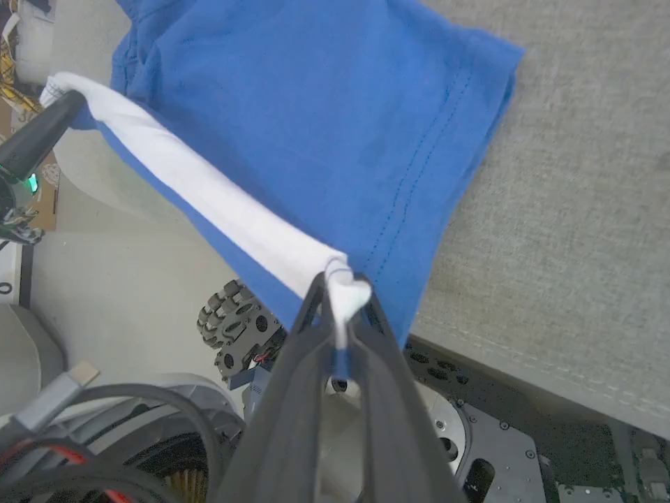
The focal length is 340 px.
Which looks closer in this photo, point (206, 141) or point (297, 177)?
point (297, 177)

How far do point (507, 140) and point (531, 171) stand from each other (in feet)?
0.048

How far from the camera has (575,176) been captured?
0.119 m

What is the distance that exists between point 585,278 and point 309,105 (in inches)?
5.49

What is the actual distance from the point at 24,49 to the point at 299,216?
157.2 centimetres

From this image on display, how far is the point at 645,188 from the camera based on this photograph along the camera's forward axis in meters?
0.108

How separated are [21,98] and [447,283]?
1680mm

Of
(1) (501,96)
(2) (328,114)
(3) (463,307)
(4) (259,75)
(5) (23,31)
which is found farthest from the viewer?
(5) (23,31)

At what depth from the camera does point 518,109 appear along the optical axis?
12.6cm

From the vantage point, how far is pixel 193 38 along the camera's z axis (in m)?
0.220

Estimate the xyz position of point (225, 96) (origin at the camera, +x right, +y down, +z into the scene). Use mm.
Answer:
(-65, -93, 204)

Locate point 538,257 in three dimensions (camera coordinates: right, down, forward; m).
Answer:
(0.075, 0.002, 0.127)

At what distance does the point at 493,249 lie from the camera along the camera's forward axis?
13.6cm

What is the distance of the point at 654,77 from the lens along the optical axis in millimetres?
103

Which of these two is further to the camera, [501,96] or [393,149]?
[393,149]

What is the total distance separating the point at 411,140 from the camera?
144 mm

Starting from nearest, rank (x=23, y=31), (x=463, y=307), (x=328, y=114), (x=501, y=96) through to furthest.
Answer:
1. (x=501, y=96)
2. (x=463, y=307)
3. (x=328, y=114)
4. (x=23, y=31)

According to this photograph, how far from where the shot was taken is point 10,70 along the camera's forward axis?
1.117m

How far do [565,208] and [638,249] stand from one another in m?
0.025

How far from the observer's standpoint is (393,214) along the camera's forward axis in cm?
14.5

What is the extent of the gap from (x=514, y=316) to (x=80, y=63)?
0.484m

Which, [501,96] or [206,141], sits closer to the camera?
[501,96]

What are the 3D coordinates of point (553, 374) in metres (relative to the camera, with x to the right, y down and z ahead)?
(0.082, 0.046, 0.129)
